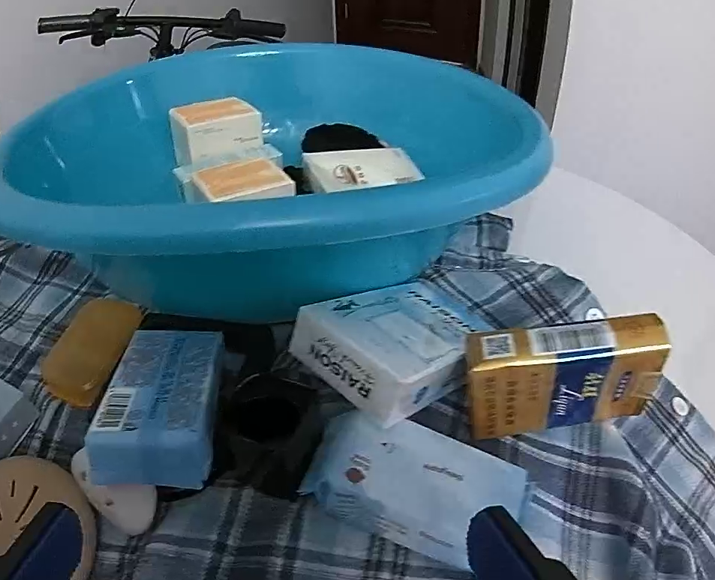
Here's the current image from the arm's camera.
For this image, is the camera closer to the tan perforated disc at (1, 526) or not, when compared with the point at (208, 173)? yes
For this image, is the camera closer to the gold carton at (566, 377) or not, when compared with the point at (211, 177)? yes
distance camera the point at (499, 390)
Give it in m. The camera is 0.174 m from the point at (499, 390).
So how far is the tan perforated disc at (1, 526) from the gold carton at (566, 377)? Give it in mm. About 238 mm, straight-line.
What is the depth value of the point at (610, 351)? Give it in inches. Approximately 6.2 in.
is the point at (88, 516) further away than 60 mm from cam yes
